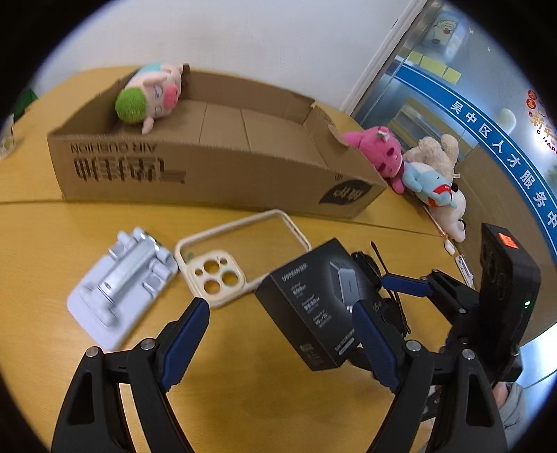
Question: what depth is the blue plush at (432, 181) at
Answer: 18 inches

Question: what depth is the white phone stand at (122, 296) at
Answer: 5 inches

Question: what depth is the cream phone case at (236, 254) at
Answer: 9 inches

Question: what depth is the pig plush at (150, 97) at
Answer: 9 inches

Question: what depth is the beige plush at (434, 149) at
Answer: 19 inches

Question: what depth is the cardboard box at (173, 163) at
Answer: 7 inches

